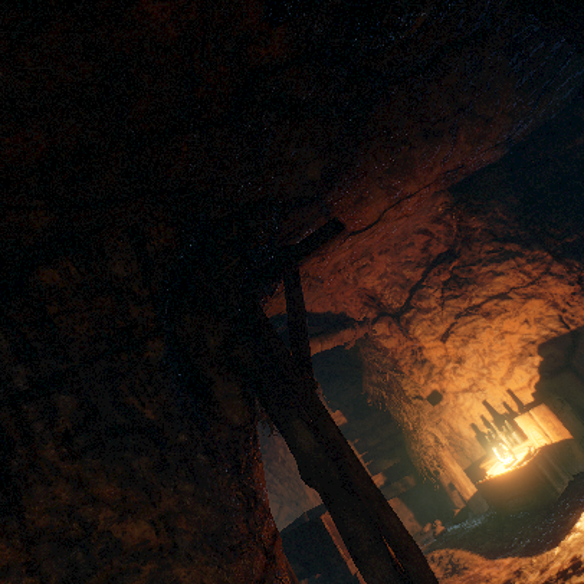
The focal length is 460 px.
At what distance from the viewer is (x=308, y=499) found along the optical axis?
11491 millimetres

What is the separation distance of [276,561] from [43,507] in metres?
2.11

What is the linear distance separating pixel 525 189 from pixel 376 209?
318 centimetres

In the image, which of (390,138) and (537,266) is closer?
(390,138)

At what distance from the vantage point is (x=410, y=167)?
18.7ft

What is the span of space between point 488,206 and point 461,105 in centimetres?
291

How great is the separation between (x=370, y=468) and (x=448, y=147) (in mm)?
6808

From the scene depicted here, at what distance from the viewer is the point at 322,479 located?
437 centimetres

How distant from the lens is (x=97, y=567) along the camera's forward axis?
3.26 meters

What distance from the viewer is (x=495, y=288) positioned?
7.93 m

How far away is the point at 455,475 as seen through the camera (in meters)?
8.37

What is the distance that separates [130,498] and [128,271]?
1786 millimetres

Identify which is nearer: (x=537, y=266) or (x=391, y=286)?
(x=537, y=266)

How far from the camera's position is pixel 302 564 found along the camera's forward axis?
7.42 metres

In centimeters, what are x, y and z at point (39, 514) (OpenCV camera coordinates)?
(-175, 154, 323)

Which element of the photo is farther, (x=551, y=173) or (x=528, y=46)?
(x=551, y=173)

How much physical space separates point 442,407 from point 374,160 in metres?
5.50

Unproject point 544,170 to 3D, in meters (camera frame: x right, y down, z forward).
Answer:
(4.12, -1.99, 7.47)

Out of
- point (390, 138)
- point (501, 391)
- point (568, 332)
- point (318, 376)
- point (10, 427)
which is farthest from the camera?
point (318, 376)

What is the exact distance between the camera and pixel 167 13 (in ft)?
7.90

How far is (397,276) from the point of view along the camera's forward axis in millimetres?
8641

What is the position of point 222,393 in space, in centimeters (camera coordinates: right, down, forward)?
(-70, 101, 464)

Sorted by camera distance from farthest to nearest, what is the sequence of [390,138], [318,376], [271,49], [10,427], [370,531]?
[318,376] → [390,138] → [370,531] → [10,427] → [271,49]
